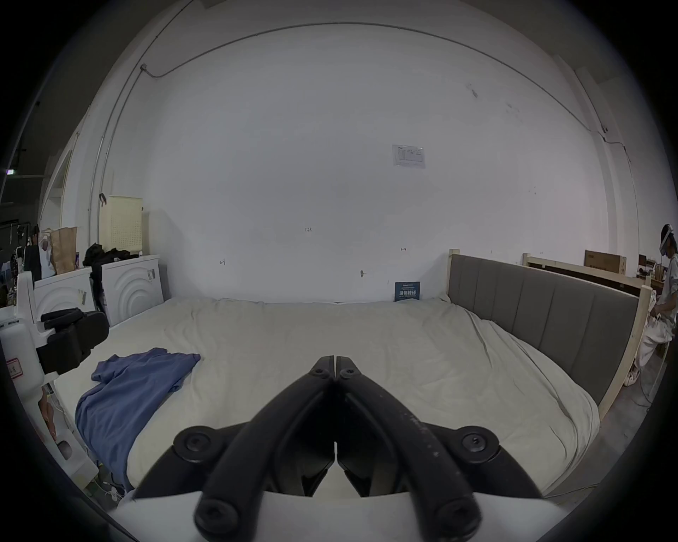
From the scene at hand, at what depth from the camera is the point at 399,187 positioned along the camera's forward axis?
1.190m

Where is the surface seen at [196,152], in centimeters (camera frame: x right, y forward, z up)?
(-114.2, 115.0, 95.4)

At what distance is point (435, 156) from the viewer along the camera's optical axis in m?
1.146

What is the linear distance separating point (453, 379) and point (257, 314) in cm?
94.3

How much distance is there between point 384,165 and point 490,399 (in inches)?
51.76

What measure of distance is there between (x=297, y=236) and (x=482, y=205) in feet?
4.441

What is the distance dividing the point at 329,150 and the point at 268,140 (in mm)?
441

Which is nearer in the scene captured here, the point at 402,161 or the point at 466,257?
the point at 466,257

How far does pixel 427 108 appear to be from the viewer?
107.5 centimetres

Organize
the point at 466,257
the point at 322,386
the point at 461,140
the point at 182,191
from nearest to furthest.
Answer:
1. the point at 322,386
2. the point at 466,257
3. the point at 461,140
4. the point at 182,191

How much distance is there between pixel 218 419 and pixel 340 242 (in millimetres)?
1103

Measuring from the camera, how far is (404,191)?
3.914 ft

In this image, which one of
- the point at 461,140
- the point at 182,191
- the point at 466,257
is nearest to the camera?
the point at 466,257

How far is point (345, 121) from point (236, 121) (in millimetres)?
836

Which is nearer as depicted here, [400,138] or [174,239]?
[400,138]

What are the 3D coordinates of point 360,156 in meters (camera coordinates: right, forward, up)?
(0.140, 1.162, 0.748)

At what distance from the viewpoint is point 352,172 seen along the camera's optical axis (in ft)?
3.874

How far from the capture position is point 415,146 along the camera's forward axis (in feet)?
3.737

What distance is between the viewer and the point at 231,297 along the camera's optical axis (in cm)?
131.4

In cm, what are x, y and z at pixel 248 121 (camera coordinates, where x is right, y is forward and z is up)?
(-67.0, 111.5, 111.3)

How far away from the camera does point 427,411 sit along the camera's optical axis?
14.53 inches

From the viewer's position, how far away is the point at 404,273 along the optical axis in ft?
4.178

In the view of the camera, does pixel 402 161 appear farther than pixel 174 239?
No
